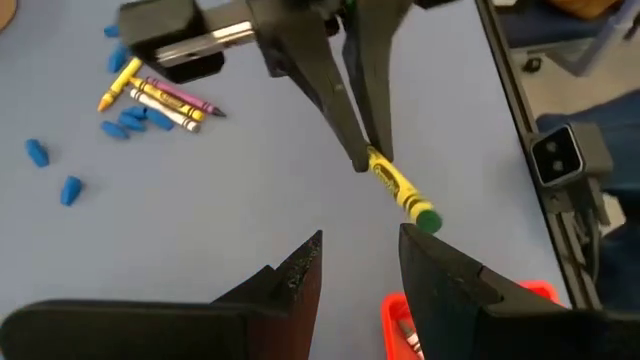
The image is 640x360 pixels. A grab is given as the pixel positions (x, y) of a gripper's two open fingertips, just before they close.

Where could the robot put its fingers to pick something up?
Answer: [[57, 186], [88, 196]]

